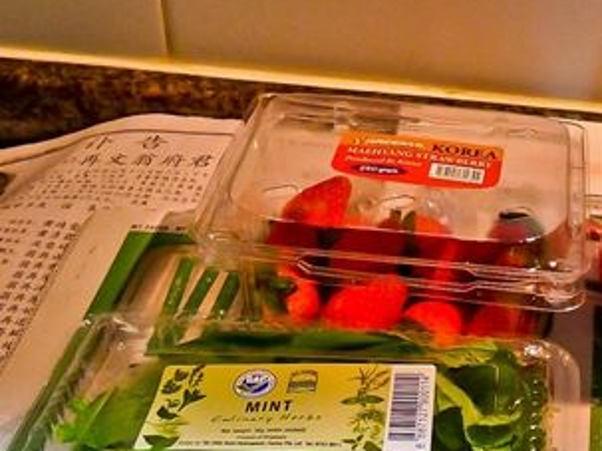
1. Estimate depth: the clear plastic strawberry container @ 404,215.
The camera sees the clear plastic strawberry container @ 404,215 at a depth of 0.462 m.
